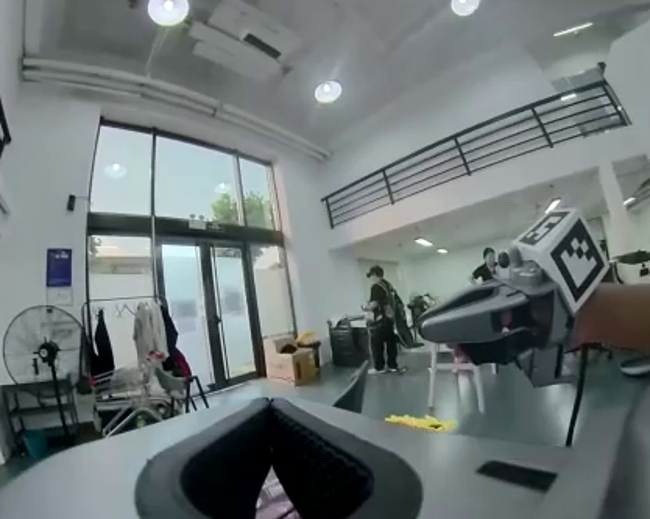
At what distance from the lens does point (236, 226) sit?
3.944m

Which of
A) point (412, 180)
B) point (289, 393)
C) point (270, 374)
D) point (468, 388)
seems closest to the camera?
point (468, 388)

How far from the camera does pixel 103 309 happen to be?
76.41 inches

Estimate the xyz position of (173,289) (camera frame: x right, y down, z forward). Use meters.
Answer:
(-2.139, 0.398, 2.879)

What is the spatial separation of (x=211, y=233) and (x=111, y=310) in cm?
194.6

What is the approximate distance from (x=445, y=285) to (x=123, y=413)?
794.9 cm

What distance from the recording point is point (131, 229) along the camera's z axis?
251.6 cm

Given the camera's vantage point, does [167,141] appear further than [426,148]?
No

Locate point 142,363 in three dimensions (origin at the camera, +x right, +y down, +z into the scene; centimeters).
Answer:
(-201.6, 117.7, 197.2)

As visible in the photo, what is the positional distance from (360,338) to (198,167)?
4186 mm

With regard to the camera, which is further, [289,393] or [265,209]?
[265,209]

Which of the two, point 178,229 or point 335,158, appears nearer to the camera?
point 178,229

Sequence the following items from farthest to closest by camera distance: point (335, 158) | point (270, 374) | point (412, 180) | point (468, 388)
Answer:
point (335, 158) → point (412, 180) → point (270, 374) → point (468, 388)

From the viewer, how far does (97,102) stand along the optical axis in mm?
2186

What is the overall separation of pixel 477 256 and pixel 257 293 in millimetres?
6308

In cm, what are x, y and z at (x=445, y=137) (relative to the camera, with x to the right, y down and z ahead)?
(225.2, -221.3, 409.4)

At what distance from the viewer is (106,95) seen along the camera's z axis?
2249mm

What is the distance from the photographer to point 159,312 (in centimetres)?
220.1

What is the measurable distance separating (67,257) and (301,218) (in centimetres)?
416.2

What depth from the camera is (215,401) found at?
2.655 m

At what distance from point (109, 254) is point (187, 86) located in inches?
125.58

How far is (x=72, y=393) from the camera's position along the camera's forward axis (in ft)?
4.322

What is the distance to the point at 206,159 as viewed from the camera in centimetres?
387.9
